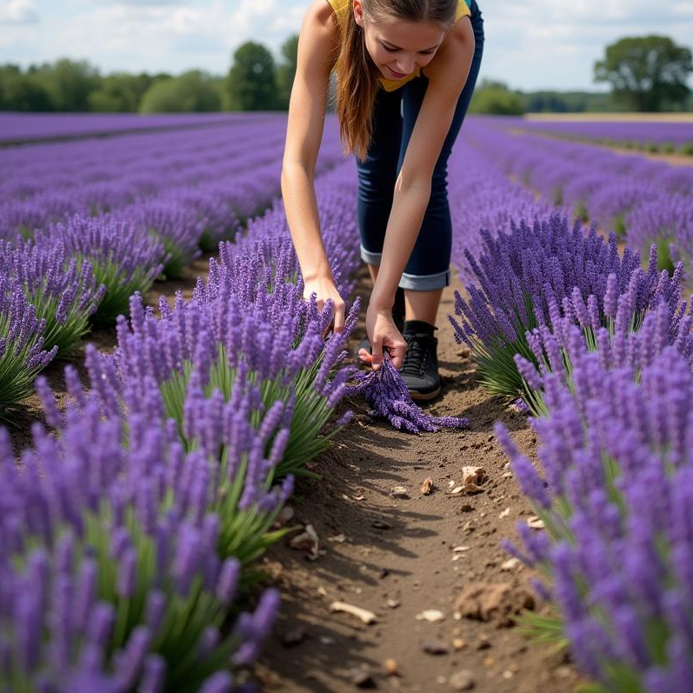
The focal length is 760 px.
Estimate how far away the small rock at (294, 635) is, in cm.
143.9
